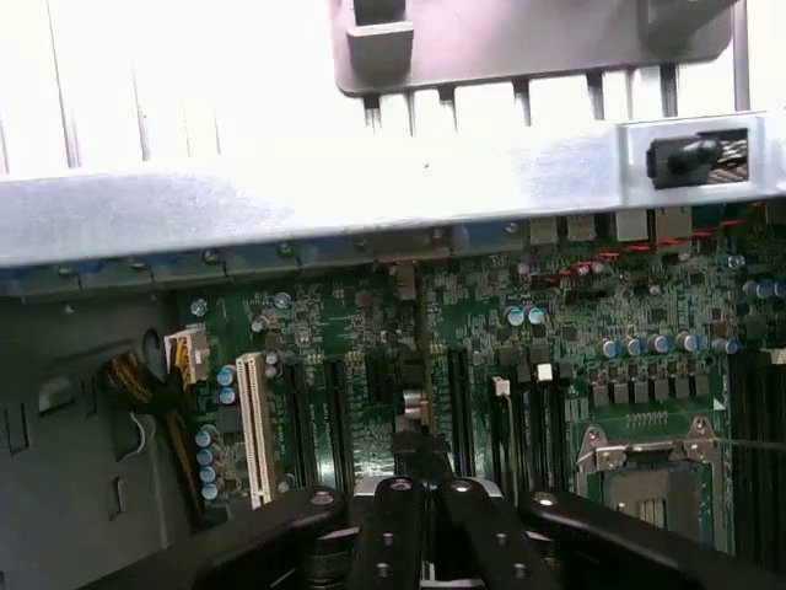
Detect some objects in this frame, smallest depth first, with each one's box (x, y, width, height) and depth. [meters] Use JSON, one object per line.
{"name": "gray plastic part", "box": [332, 0, 402, 96], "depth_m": 0.224}
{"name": "white expansion slot", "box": [236, 353, 40, 156], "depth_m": 0.231}
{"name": "black memory slot", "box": [448, 349, 29, 128], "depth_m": 0.235}
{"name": "blue silver capacitor", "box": [504, 306, 22, 21], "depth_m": 0.235}
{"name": "black memory slot", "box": [323, 356, 32, 138], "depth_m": 0.236}
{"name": "blue silver capacitor", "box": [523, 305, 22, 21], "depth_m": 0.236}
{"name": "blue silver capacitor", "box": [216, 365, 20, 22], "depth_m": 0.236}
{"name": "blue silver capacitor", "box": [743, 279, 32, 21], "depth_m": 0.236}
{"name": "blue silver capacitor", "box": [219, 387, 18, 19], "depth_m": 0.237}
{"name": "blue silver capacitor", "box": [621, 338, 23, 18], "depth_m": 0.237}
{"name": "blue silver capacitor", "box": [596, 339, 23, 20], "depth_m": 0.238}
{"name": "blue silver capacitor", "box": [677, 331, 23, 22], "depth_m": 0.238}
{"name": "blue silver capacitor", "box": [647, 334, 24, 20], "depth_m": 0.238}
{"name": "blue silver capacitor", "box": [712, 338, 29, 17], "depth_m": 0.238}
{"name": "blue silver capacitor", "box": [194, 424, 25, 25], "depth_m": 0.239}
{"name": "blue silver capacitor", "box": [199, 466, 18, 17], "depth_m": 0.240}
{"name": "black memory slot", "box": [548, 382, 21, 108], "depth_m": 0.242}
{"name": "black memory slot", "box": [527, 382, 22, 106], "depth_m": 0.245}
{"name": "green circuit board", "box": [177, 224, 605, 327], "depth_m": 0.245}
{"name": "black memory slot", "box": [284, 363, 34, 124], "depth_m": 0.246}

